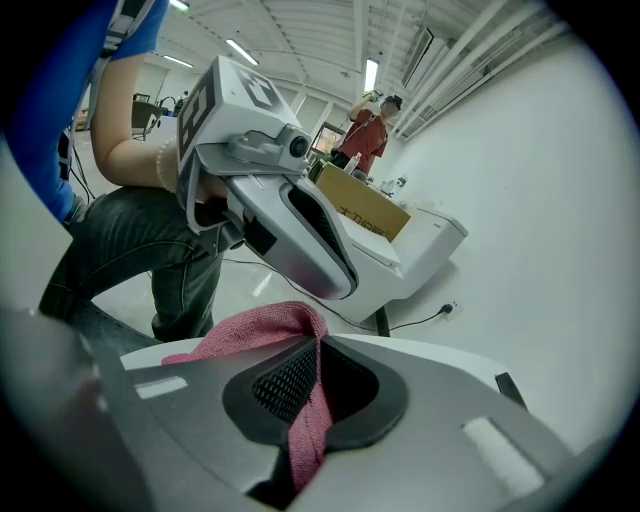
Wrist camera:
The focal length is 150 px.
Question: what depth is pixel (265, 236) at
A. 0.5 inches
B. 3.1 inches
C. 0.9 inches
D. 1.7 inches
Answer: B

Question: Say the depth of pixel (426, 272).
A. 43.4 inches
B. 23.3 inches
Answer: B

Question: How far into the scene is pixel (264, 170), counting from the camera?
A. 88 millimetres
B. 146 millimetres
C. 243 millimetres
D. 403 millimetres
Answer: A

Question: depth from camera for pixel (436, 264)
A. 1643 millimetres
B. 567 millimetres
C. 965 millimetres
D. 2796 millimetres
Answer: B

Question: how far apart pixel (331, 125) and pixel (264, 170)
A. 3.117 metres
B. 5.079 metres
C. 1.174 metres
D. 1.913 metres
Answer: B

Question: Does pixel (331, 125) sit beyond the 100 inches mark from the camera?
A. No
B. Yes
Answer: B

